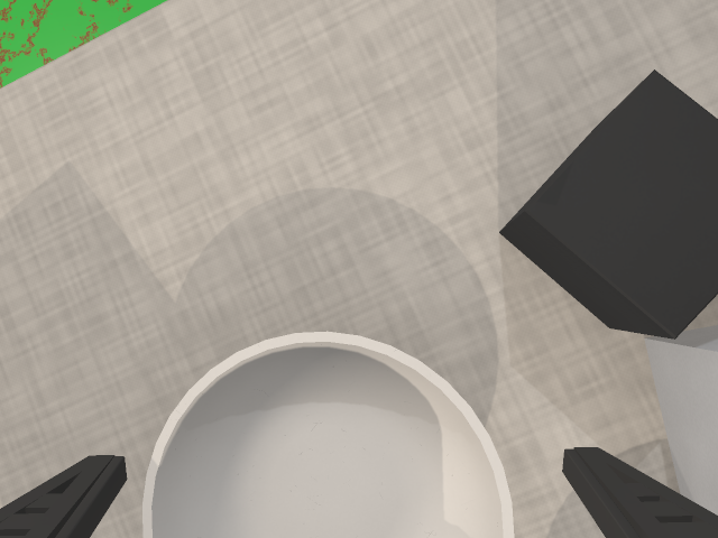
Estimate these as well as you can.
The bowl at (324, 450): still ahead of the fingertips after they advance 100 mm in the direction they face? (yes/no)
Answer:
No.
Is the separation between the block at (633, 214) and the tool tip below 40 mm? (yes/no)
Answer:
No.
Determine the axial distance between the fingertips and the point at (148, 339). Roughly is fine.
Answer:
95 mm.
The point at (649, 87) is the target. How far do I shift sideways and vertically to align? Roughly is fine.
Answer:
Right by 75 mm, up by 72 mm.
Under 200 mm from my fingertips to the point at (597, 351)? (yes/no)
Answer:
Yes.
